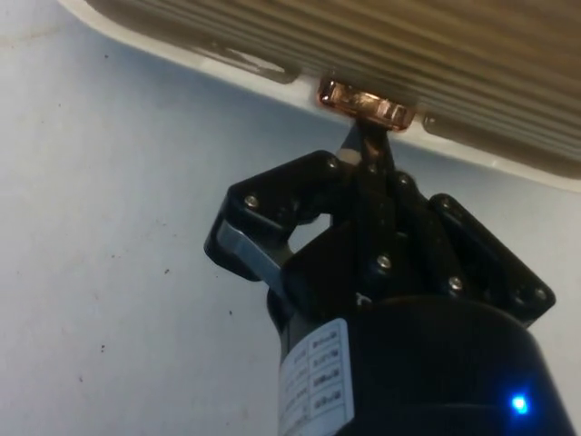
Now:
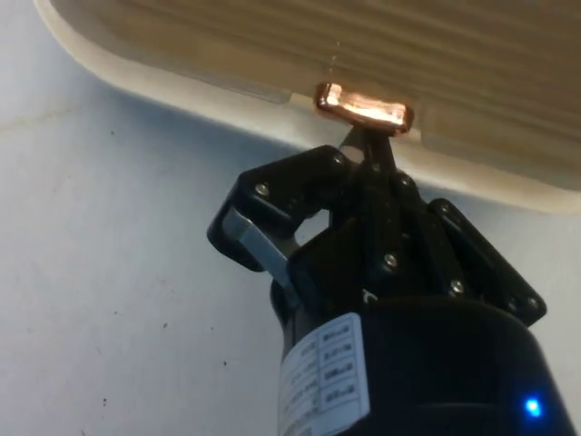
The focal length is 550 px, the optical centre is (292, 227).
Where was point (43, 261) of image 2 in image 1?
[32, 199]
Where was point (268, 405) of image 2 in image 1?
[272, 356]
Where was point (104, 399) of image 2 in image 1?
[102, 345]
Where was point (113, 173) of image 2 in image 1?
[107, 104]
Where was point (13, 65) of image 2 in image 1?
out of view
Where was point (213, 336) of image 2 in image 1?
[217, 285]
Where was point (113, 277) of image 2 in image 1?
[109, 219]
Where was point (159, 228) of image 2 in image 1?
[159, 168]
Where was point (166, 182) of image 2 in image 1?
[167, 116]
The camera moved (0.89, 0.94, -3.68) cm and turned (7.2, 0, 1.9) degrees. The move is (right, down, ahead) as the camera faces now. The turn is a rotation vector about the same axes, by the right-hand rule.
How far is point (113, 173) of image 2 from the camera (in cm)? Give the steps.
In image 1: (107, 104)
Lens distortion: small
With the camera's turn undone = (107, 104) rotated by (-7.2, 0, -1.9) degrees = (108, 181)
Parallax in y = 181 − 173 = 8 px, too small to triangulate
Estimated depth ≈ 41.9 cm
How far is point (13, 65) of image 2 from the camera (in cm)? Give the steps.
In image 1: out of view, so can't triangulate
Estimated depth ≈ 40.2 cm
